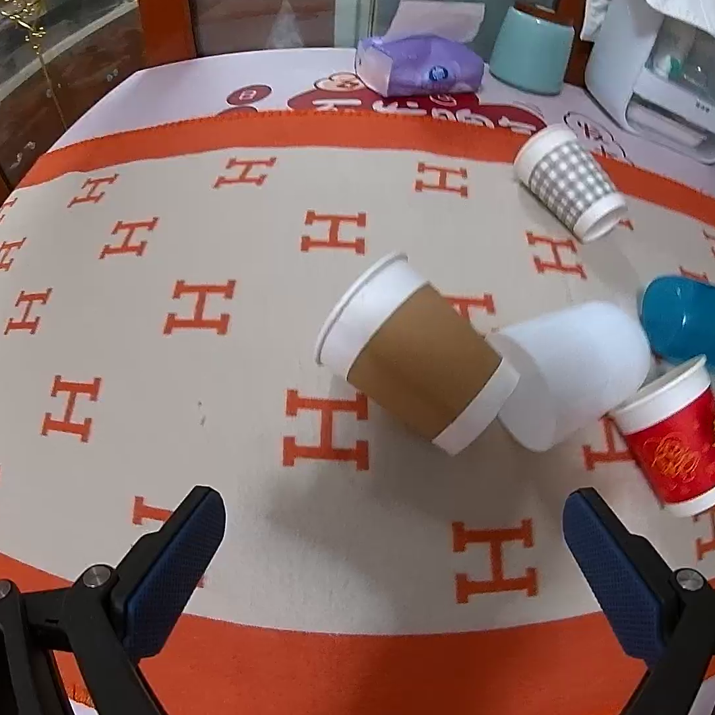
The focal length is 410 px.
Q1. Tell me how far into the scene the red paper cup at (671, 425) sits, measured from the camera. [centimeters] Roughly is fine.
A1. I'd estimate 18 cm.

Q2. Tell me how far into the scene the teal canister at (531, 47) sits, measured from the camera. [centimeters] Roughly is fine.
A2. I'd estimate 39 cm.

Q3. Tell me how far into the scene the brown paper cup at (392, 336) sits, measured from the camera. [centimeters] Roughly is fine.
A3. I'd estimate 17 cm.

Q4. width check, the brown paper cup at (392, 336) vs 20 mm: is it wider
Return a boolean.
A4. true

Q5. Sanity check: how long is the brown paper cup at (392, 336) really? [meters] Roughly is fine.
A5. It comes to about 0.08 m.

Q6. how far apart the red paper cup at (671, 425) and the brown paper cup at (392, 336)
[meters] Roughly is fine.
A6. 0.15 m or so.

